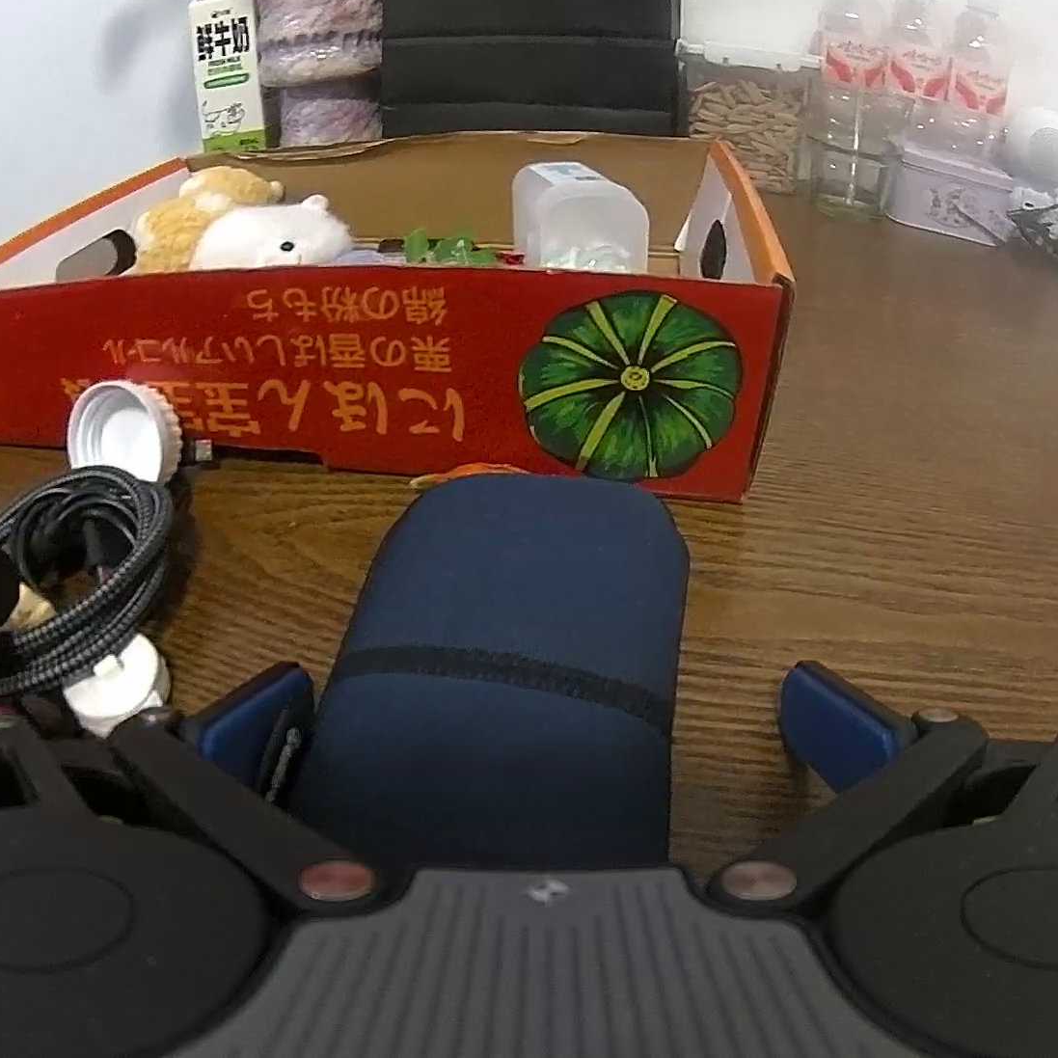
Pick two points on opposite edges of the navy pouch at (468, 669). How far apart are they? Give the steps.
Actual span ≈ 6.2 cm
Edge pixels: (336, 661), (675, 684)
Span in the image = √((675 - 336)² + (684 - 661)²) = 340 px
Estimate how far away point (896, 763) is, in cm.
7.4
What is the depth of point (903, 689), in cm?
15.9
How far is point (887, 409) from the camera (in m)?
0.266
